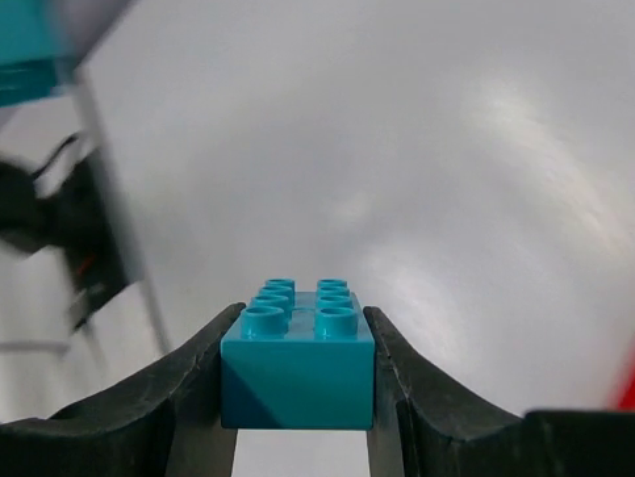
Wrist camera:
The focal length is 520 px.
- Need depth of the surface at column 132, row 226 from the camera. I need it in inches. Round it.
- 23 inches
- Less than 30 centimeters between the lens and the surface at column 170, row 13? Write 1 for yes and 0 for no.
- 0
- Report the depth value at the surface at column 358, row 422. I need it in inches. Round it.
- 4 inches
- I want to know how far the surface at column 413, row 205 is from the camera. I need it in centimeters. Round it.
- 39 centimeters
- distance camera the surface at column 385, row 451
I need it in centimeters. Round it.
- 8 centimeters
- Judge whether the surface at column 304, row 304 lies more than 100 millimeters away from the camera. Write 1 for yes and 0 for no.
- 1
